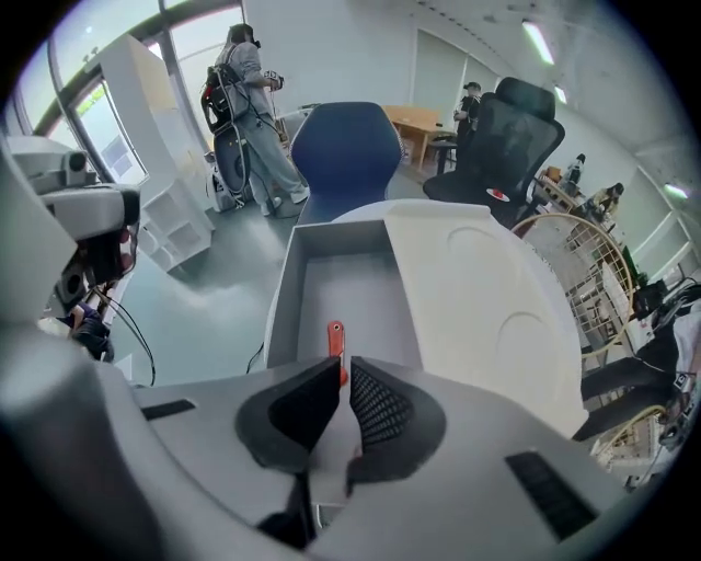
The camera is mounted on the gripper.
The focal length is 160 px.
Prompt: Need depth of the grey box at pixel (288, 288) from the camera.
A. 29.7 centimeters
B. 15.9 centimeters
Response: B

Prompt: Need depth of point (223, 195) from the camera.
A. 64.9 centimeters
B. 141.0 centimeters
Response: B

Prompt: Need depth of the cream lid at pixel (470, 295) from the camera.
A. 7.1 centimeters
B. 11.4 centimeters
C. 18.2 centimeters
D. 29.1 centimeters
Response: B

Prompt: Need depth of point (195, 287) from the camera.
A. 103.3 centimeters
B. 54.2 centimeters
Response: A

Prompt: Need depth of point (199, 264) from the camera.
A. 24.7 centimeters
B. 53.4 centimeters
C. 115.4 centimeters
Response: C

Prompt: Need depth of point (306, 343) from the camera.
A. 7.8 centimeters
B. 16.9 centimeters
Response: B

